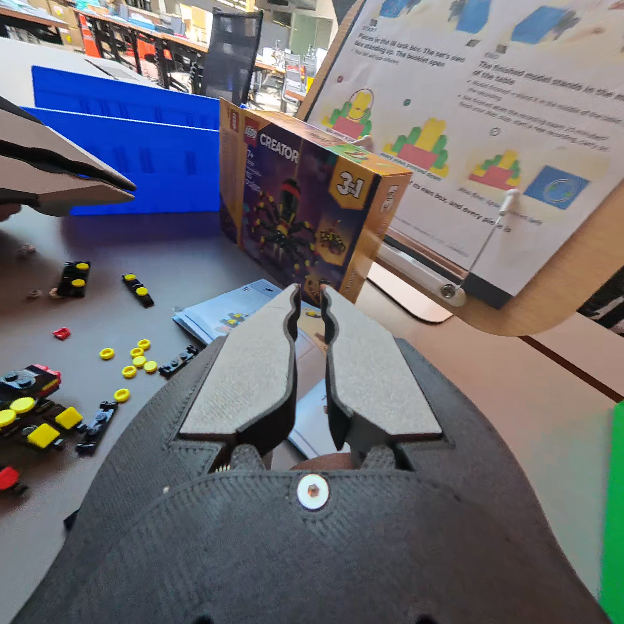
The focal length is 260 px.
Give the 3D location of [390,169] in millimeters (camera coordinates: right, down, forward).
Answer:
(56, -102, 186)

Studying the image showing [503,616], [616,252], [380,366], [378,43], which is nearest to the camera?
[503,616]

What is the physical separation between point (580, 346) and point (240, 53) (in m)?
1.612

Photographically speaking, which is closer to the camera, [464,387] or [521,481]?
[521,481]

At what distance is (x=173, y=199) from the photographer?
33.4 centimetres

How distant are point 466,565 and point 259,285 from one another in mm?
256

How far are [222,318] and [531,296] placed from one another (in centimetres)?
25.1

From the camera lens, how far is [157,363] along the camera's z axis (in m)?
0.192

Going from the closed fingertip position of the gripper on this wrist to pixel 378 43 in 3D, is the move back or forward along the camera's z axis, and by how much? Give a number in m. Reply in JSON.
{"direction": "forward", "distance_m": 0.112}

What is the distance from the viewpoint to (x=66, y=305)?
0.687ft

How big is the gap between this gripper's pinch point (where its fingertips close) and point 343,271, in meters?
0.075

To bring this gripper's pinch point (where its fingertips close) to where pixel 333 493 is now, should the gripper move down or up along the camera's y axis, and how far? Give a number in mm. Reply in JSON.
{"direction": "down", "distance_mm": 49}

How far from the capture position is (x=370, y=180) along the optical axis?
0.175 metres

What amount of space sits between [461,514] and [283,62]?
20.081 ft

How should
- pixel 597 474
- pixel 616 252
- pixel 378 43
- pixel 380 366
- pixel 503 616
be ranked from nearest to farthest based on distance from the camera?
pixel 503 616 → pixel 380 366 → pixel 616 252 → pixel 597 474 → pixel 378 43

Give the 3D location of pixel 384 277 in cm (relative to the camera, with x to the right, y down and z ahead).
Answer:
(9.6, -4.5, 34.3)

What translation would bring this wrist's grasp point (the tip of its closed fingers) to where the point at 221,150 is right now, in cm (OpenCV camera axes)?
(-9.6, -15.8, 12.6)

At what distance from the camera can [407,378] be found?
0.079m

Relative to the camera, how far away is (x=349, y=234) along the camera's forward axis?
0.202 m

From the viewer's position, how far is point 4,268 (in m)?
0.222

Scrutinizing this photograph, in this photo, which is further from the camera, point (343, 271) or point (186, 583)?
point (343, 271)

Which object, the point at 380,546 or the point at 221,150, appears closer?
the point at 380,546

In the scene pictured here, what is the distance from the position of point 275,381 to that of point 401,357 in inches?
1.65

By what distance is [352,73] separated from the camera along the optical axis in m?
0.278

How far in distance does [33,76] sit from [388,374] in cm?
55.7

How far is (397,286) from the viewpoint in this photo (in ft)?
1.102

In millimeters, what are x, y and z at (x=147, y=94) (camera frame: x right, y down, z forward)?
(-249, -329, 395)
